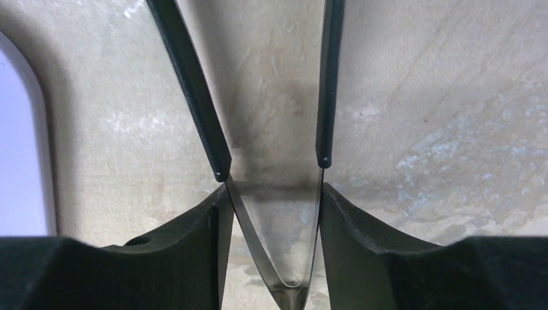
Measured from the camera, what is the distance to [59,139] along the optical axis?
0.138m

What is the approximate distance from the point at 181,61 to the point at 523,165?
176 mm

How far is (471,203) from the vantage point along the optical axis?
6.25 inches

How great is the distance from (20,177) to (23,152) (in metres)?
0.016

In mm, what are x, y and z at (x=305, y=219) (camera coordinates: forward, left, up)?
(163, -16, -35)

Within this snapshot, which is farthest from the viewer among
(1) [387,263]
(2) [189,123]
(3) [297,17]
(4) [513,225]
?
(4) [513,225]

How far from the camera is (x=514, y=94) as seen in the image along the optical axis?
5.08 inches

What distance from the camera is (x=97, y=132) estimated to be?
0.137 meters

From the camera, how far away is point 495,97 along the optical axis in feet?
0.426

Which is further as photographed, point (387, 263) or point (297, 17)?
point (297, 17)

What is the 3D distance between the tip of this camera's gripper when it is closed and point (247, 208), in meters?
0.023

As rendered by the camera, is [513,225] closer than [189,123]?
No

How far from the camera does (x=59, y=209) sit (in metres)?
0.159

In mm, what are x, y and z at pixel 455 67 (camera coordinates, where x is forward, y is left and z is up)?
(123, -78, 41)

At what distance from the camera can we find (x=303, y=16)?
11.4cm

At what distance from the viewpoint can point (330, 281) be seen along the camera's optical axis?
0.368ft

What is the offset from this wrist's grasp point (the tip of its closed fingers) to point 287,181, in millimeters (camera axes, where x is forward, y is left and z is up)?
(1, -6, 4)

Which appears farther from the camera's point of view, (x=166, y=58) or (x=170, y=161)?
(x=170, y=161)

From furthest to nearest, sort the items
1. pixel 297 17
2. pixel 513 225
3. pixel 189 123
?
pixel 513 225 > pixel 189 123 > pixel 297 17

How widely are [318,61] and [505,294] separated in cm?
10.8

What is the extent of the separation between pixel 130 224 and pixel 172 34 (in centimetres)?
11.6

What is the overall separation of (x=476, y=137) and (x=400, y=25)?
0.071 metres

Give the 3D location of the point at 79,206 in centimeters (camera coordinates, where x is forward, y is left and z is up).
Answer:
(15.9, 11.4, -2.7)

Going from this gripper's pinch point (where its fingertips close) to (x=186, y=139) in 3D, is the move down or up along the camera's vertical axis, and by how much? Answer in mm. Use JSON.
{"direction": "up", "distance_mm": 25}

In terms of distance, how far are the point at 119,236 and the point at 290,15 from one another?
0.513 feet

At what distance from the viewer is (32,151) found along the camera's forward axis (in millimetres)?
137

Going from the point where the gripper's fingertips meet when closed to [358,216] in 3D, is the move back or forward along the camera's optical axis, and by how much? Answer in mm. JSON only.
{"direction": "back", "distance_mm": 52}
